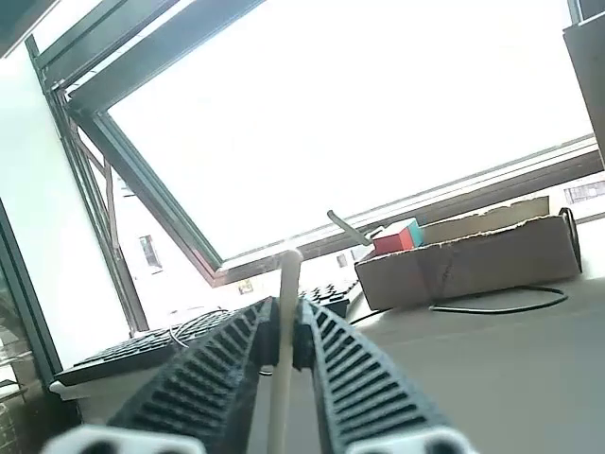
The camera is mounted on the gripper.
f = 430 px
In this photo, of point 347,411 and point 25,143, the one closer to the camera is point 347,411.
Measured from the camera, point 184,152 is 85 centimetres away.
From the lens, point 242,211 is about 89 centimetres away.
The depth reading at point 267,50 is 71 centimetres.
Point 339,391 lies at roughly 9 centimetres from the camera.
